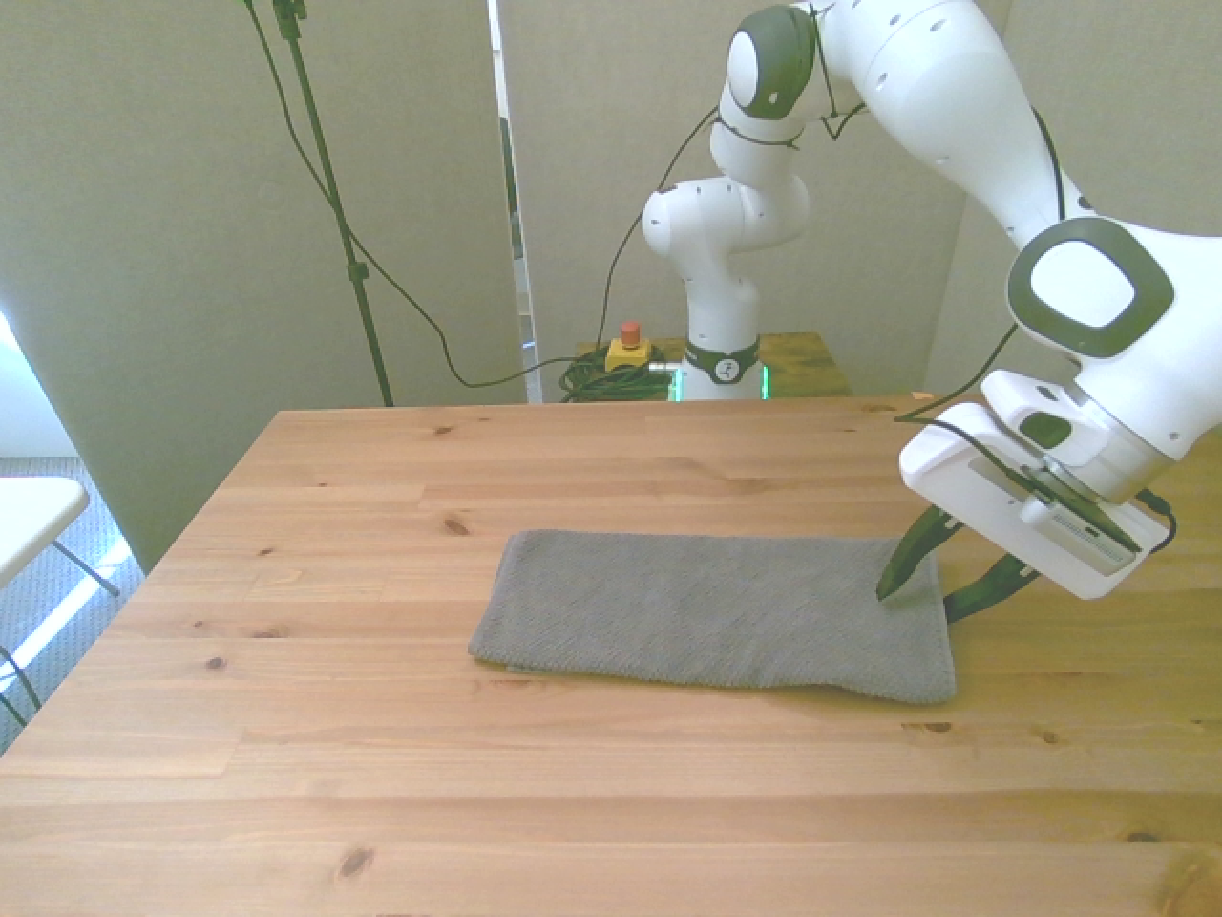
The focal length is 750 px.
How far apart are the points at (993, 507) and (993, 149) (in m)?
0.312
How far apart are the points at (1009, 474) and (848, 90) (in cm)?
44.1
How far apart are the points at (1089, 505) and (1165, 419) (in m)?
0.079
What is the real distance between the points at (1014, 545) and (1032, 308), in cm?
17.8
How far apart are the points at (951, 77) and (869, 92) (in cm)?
7.8
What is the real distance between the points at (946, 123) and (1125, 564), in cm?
38.0
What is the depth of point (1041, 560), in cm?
57.4
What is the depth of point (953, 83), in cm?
59.9
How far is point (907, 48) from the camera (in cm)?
61.2
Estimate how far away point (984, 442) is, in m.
0.531
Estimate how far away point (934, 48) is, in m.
0.599
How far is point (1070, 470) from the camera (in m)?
0.526
